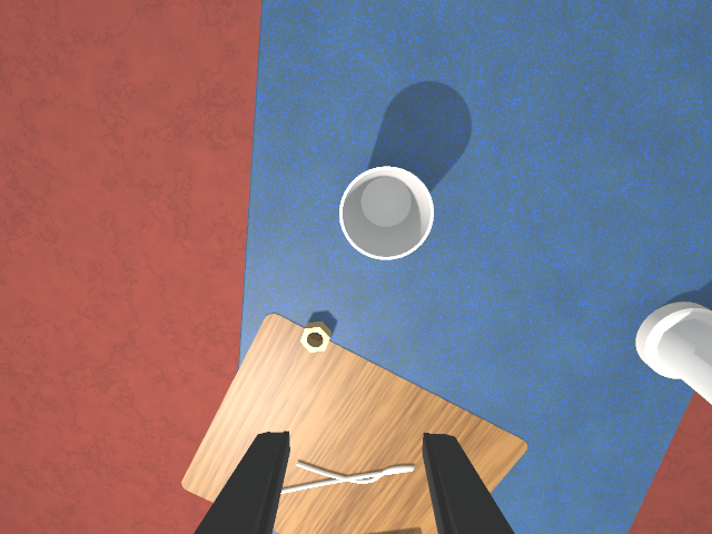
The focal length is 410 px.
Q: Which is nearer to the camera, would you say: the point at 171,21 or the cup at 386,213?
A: the cup at 386,213
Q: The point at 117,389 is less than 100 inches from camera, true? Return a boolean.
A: true
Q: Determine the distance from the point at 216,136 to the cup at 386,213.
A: about 36.9 inches
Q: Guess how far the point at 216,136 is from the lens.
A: about 47.9 inches
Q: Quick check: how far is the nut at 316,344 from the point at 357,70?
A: about 12.4 inches
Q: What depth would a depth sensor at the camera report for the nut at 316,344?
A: about 20.1 inches
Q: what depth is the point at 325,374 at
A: about 20.9 inches
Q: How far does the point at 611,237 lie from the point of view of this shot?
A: about 17.9 inches
